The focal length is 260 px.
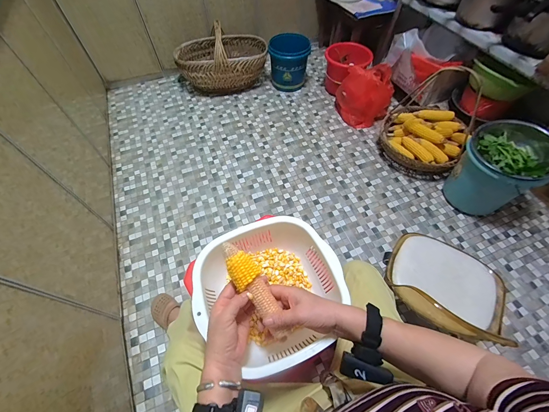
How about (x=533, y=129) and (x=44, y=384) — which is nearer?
(x=44, y=384)

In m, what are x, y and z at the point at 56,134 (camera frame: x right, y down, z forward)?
(-0.784, -0.258, 0.927)

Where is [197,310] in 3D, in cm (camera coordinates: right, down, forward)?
(-13.6, 18.4, 45.3)

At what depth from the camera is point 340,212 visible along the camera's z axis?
1235 mm

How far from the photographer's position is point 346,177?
1.34m

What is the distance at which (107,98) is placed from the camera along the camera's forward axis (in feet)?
5.38

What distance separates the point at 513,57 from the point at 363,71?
59.4 centimetres

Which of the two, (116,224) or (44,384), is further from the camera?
(116,224)

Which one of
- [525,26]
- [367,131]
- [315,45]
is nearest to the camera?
[525,26]

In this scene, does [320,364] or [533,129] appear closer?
[320,364]

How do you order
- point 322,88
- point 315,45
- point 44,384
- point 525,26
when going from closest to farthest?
point 44,384 < point 525,26 < point 322,88 < point 315,45

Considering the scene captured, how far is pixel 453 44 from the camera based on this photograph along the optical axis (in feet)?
4.26

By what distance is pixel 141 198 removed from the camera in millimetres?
1278

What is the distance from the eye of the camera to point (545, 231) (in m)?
1.13

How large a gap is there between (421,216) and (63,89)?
1639mm

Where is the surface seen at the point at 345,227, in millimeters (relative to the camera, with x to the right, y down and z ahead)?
(328, 98, 1185)

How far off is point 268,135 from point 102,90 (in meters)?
1.10

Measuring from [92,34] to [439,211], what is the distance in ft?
6.75

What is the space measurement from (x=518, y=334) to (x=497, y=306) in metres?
0.23

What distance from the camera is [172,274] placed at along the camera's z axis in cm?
107.9

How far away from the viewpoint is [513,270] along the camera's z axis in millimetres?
1040

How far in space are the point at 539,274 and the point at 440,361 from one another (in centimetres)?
107.5

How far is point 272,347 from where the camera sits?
0.49 metres
